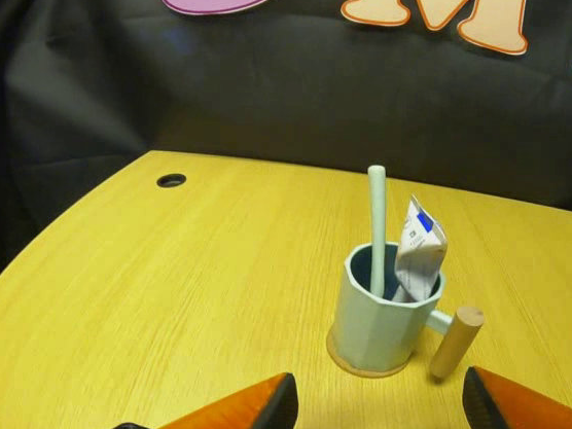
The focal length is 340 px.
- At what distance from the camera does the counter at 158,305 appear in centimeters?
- approximately 31.5 cm
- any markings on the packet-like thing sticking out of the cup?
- Yes, it's whitish with a blue patch on it.
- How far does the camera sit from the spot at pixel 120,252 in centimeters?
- approximately 38.5 cm
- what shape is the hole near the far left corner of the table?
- It's round, looking like an oval from this angle.
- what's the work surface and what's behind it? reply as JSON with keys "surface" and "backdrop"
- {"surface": "yellow wood-look tabletop", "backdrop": "black sheet with colorful cutout shapes on it"}
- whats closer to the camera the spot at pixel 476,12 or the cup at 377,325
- the cup at 377,325
